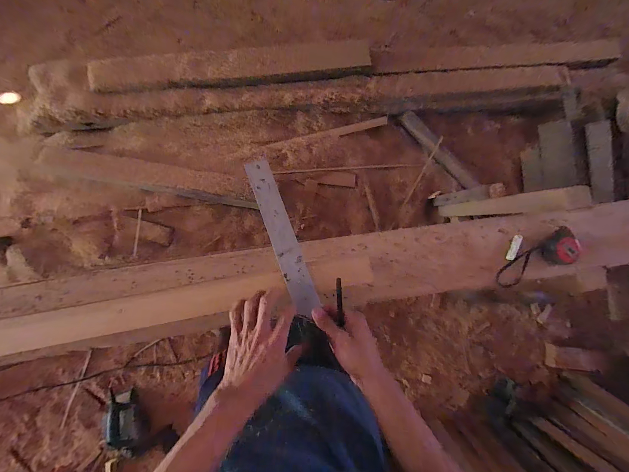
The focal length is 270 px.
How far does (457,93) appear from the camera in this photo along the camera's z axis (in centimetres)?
159.9

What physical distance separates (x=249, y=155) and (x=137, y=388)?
3.777 ft

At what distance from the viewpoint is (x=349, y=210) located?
1.286m

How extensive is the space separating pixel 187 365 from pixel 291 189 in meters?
0.928

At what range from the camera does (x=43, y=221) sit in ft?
3.631

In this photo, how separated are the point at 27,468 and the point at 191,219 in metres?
1.233

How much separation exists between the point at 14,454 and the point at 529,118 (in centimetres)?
288.3

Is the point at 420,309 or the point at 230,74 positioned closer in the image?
the point at 230,74

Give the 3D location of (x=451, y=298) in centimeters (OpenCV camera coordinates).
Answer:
(70.2, 32.0, 138.6)

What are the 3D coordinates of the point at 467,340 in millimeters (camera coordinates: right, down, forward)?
(773, 529, 1374)

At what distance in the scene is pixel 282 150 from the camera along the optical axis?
1239 millimetres

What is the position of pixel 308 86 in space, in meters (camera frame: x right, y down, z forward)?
(-0.027, -0.646, 1.173)

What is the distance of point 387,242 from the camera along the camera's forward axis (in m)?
0.579

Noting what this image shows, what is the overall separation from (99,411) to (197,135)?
1.285m

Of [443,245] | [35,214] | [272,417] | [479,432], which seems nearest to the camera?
[272,417]

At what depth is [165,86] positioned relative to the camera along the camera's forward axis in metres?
1.073

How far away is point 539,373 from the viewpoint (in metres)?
1.414

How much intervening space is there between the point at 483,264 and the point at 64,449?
178.2cm

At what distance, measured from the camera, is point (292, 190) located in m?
1.268

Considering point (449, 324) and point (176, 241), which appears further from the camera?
point (449, 324)

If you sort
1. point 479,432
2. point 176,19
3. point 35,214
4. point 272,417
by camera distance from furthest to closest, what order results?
point 176,19 > point 479,432 > point 35,214 > point 272,417

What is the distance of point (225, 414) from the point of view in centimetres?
32.0
